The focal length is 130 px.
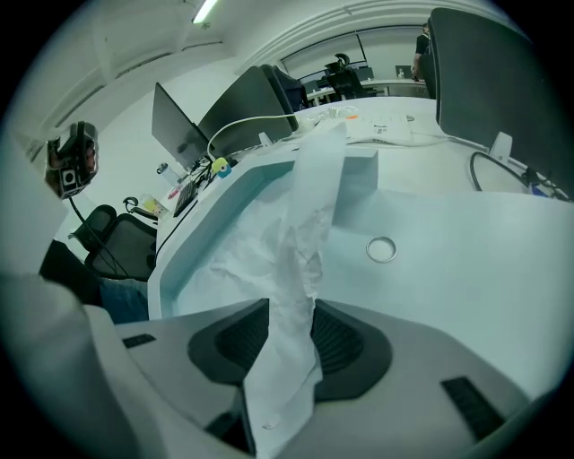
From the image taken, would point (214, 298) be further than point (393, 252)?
Yes

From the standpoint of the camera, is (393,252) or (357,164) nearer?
(393,252)

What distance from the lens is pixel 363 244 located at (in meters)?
0.12

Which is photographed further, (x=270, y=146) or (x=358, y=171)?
(x=270, y=146)

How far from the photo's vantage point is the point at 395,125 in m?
0.21

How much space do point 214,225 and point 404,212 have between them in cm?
26.9

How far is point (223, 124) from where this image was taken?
46.5 centimetres

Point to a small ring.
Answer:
(381, 248)

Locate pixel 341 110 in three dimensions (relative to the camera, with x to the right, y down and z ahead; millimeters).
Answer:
(177, -413, 346)

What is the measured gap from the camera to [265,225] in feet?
0.64

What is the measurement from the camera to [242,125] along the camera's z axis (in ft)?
1.41

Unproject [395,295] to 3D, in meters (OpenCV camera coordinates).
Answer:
(0.087, 0.051, 0.088)

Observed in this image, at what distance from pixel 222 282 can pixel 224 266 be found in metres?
0.03

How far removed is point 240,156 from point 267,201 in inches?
18.68

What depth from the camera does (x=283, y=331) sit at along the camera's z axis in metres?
0.11

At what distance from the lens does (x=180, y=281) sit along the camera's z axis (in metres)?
0.20

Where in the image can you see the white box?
(449, 269)

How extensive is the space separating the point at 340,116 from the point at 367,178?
387 millimetres

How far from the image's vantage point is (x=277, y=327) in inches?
4.38
